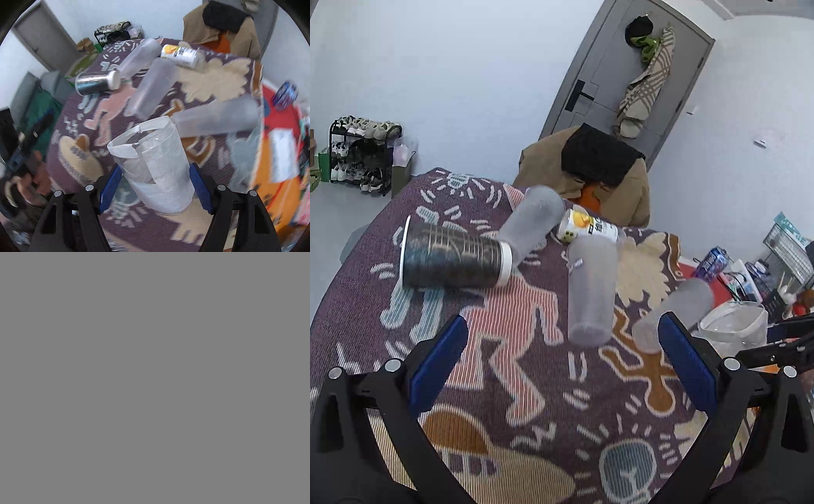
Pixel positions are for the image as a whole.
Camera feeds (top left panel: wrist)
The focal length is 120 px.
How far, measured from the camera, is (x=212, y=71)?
0.309m

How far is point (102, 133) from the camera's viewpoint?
1.029 feet

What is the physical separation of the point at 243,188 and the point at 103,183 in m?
0.291

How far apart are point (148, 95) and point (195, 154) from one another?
171 mm

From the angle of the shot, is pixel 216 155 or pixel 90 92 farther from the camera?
pixel 90 92

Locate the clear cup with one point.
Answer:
(155, 164)

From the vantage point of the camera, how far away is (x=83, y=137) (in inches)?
12.75

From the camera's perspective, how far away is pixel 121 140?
12.5 cm

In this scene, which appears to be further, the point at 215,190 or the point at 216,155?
the point at 216,155

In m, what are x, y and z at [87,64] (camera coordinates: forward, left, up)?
(1.743, 1.294, 1.313)

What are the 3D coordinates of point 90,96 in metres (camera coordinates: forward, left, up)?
(0.374, 0.236, 0.132)

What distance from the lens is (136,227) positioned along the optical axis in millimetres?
223

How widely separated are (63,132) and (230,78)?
59.9 centimetres

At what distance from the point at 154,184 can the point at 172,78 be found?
0.255 meters

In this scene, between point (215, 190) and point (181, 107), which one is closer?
point (215, 190)

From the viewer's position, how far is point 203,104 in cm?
28.6

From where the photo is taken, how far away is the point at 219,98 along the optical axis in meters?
0.282

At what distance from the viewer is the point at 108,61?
40.8 centimetres
